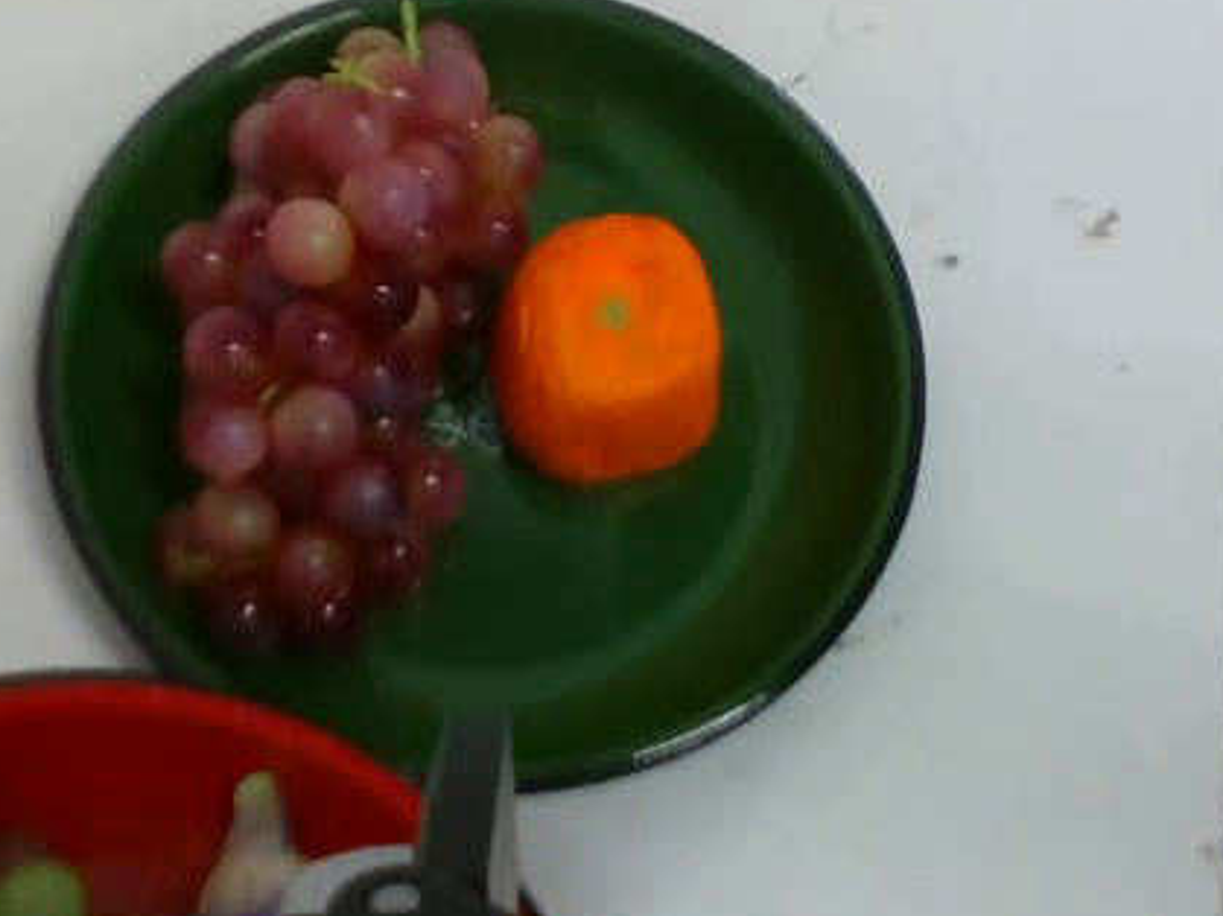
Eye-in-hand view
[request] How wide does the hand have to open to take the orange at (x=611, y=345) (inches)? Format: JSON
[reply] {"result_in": 2.2}
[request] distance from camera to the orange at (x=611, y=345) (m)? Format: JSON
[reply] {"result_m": 0.428}
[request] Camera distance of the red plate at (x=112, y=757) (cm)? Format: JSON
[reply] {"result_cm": 40.8}
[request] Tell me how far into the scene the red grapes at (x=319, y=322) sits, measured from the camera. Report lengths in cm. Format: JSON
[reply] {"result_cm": 40.6}
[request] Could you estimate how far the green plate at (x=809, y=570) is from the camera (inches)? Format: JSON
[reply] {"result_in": 17.6}
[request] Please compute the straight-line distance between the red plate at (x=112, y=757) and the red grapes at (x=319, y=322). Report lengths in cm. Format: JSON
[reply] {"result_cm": 11.1}
